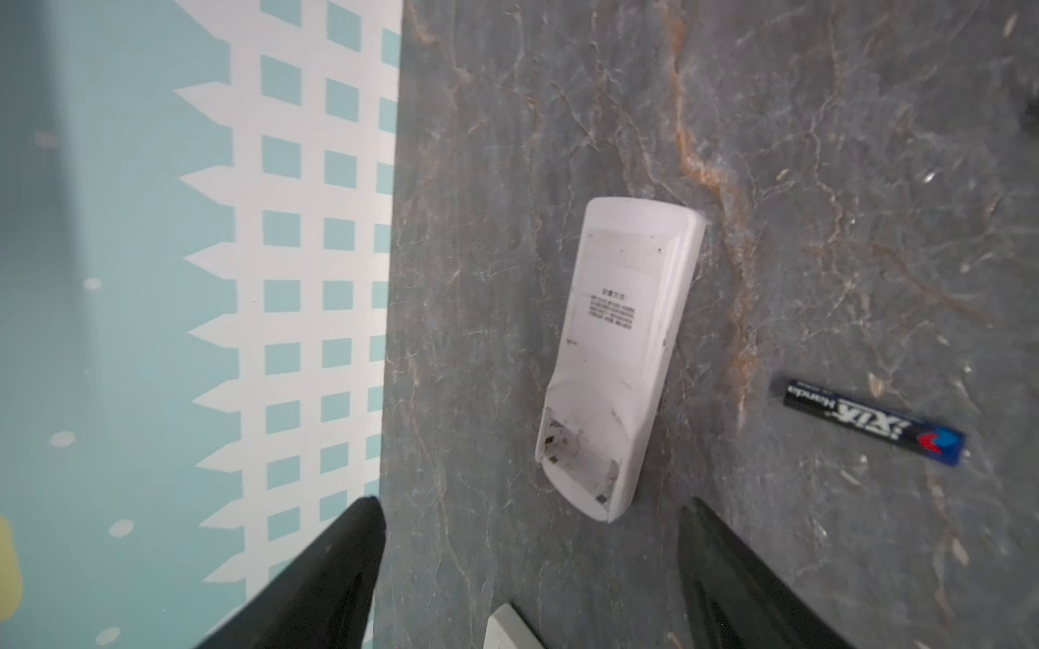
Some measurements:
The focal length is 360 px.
Question: Which has fewer pixel columns between it and the image's left edge: the emptied remote or the black battery located at (874, 421)?
Answer: the emptied remote

Question: If we keep only the pixel columns to the left of the black battery located at (874, 421)'s center, is the emptied remote's center kept?
Answer: yes

Question: Suppose one were moved onto the camera's line of sight to the other, both keeping their distances. Which of the emptied remote or the black battery located at (874, 421) would do the blocking?
Answer: the black battery

